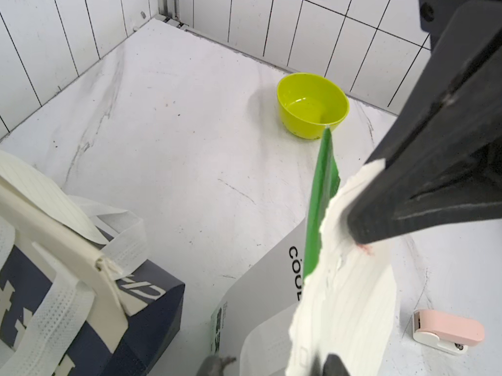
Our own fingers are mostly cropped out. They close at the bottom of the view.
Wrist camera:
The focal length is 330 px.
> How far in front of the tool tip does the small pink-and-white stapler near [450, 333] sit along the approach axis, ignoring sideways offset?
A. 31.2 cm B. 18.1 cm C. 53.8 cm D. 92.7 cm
B
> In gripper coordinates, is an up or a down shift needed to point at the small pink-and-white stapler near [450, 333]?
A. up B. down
B
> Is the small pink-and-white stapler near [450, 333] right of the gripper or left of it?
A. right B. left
A
